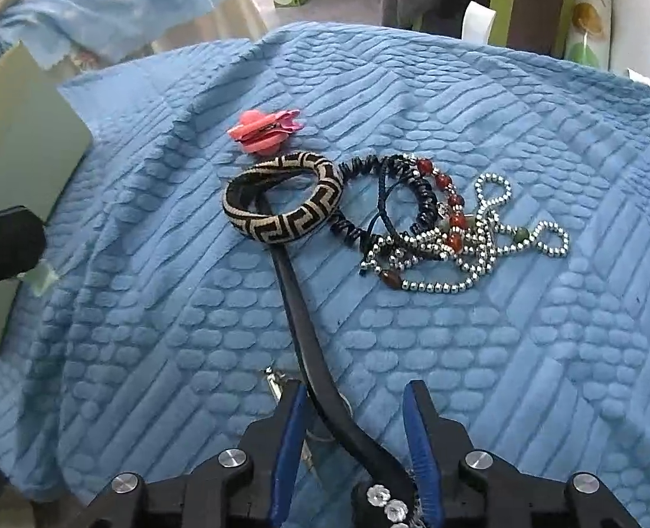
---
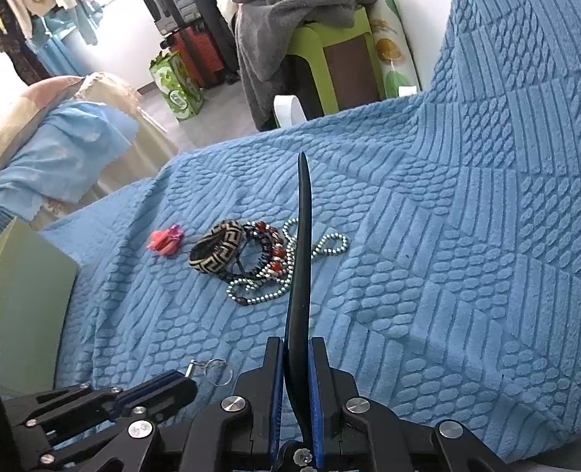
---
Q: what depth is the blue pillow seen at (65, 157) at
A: 54.5 cm.
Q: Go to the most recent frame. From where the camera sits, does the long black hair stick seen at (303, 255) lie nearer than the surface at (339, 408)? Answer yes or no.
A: No.
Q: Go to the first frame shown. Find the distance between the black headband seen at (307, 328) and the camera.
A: 13.3 cm.
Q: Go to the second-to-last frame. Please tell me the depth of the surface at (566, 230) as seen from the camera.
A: 15.0 cm.
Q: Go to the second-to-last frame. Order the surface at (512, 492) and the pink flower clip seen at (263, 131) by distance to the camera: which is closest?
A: The surface at (512, 492).
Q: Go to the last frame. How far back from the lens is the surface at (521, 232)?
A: 16.9 cm.
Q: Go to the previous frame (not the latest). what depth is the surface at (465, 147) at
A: 17.8 cm.
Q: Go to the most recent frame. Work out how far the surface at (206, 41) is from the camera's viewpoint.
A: 135.0 cm.
